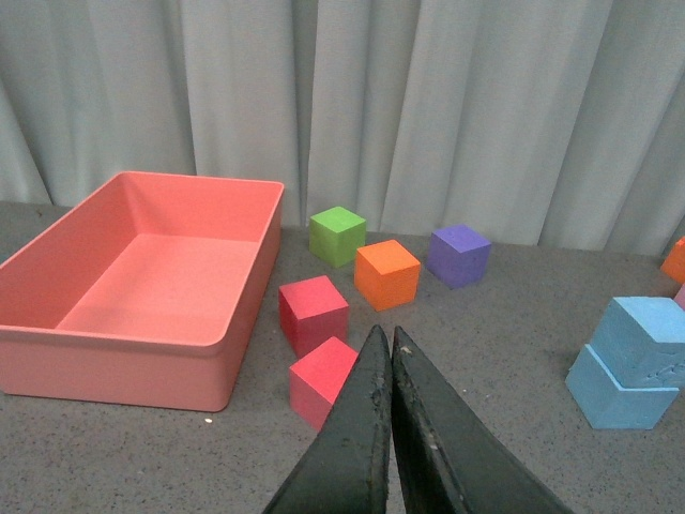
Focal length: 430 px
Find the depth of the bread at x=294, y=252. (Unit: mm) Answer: bread not found
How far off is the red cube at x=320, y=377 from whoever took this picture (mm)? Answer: roughly 377 millimetres
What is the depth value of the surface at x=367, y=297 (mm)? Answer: roughly 563 millimetres
